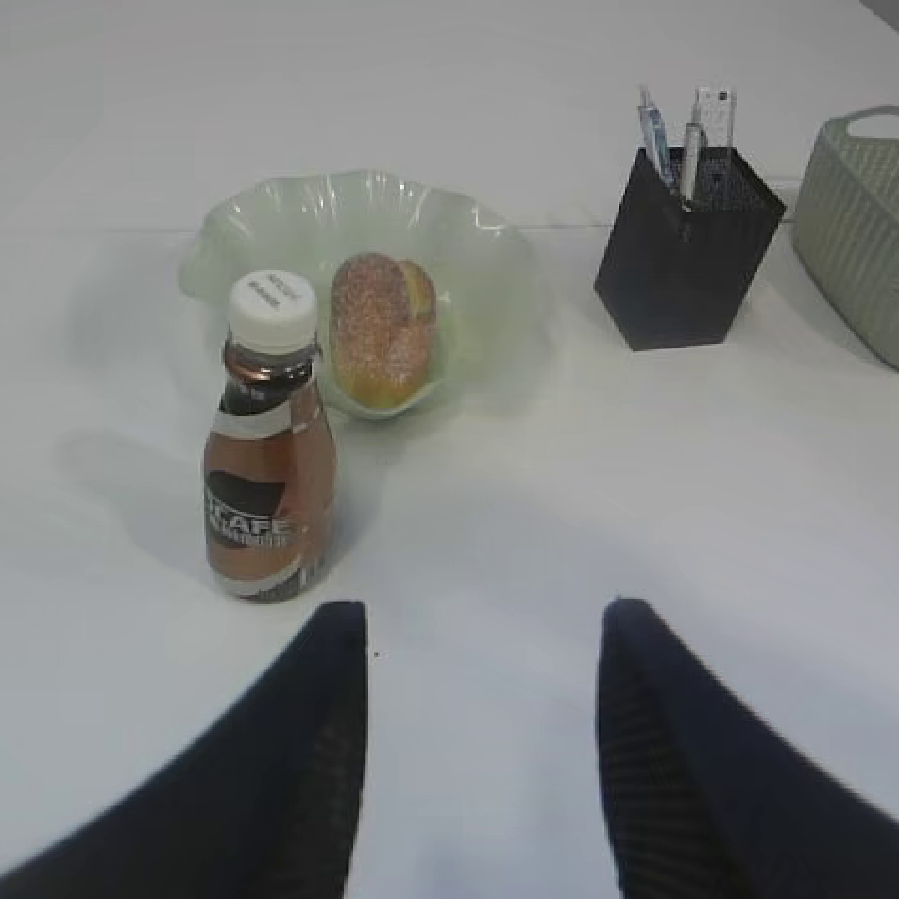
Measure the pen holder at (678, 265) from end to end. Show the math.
Actual span ≈ 13.4 cm
Edge pixels: (656, 347), (721, 147)
Span in the image = √((721 - 656)² + (347 - 147)²) = 210 px
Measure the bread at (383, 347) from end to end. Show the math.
Actual span ≈ 9.0 cm
Edge pixels: (383, 255), (383, 407)
Span in the image = 407 - 255 = 152 px
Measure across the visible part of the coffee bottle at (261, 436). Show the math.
Actual span ≈ 4.8 cm
Edge pixels: (210, 436), (329, 436)
Span in the image = 329 - 210 = 119 px
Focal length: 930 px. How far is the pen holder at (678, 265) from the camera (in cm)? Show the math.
Distance from the camera = focal length · actual span / span in the image = 930 · 13.4 / 210 = 59.3 cm
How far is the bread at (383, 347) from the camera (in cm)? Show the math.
Distance from the camera = focal length · actual span / span in the image = 930 · 9.0 / 152 = 55.1 cm
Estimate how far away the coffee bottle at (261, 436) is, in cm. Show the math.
Distance from the camera = focal length · actual span / span in the image = 930 · 4.8 / 119 = 37.5 cm
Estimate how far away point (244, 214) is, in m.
0.577
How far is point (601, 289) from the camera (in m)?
0.655
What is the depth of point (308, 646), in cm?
10.3
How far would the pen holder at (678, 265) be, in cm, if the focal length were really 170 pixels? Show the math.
Distance from the camera = focal length · actual span / span in the image = 170 · 13.4 / 210 = 10.8 cm
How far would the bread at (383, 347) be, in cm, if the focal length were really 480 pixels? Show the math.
Distance from the camera = focal length · actual span / span in the image = 480 · 9.0 / 152 = 28.4 cm
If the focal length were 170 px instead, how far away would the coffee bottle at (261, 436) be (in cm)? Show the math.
Distance from the camera = focal length · actual span / span in the image = 170 · 4.8 / 119 = 6.9 cm
